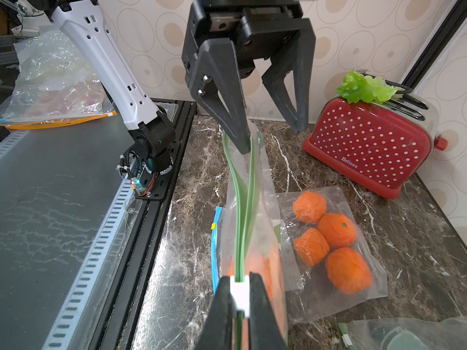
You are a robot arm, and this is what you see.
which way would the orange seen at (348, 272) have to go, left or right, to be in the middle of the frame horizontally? left
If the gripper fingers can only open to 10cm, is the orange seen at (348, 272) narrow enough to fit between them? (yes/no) yes
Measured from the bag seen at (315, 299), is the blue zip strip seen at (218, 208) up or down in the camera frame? up
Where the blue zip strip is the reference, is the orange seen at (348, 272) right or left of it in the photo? right
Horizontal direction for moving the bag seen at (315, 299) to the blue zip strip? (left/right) left
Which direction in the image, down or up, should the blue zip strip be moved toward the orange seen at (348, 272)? down
